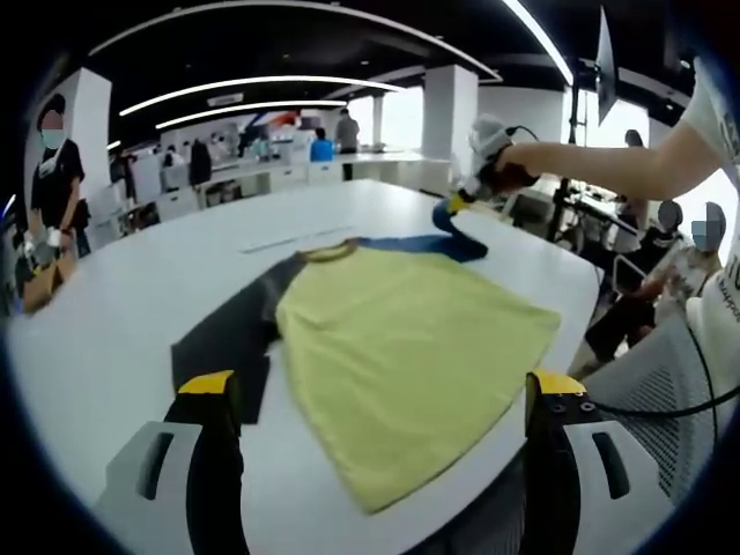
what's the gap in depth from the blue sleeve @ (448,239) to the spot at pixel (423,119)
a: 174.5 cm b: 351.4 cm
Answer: b
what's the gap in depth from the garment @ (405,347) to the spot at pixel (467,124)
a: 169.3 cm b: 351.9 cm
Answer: b
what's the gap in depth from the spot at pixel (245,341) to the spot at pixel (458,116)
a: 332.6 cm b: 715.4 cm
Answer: a
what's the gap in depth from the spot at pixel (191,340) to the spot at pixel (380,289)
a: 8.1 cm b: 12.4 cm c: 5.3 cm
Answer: b
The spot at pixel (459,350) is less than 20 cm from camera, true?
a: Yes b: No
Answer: b
